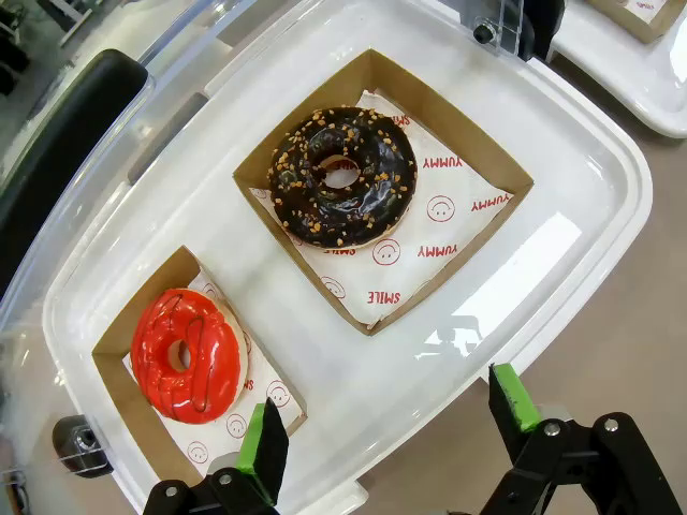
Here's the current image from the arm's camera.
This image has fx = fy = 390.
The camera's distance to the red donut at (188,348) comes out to 24 centimeters.
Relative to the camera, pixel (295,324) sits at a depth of 25 centimeters.
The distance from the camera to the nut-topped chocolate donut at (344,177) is 24 centimeters.
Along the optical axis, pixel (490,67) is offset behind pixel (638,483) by 17 centimeters.
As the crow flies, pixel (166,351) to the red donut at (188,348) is 2 centimeters.
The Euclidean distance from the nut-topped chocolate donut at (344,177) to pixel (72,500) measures 43 centimeters.
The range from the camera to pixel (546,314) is 20 centimeters.
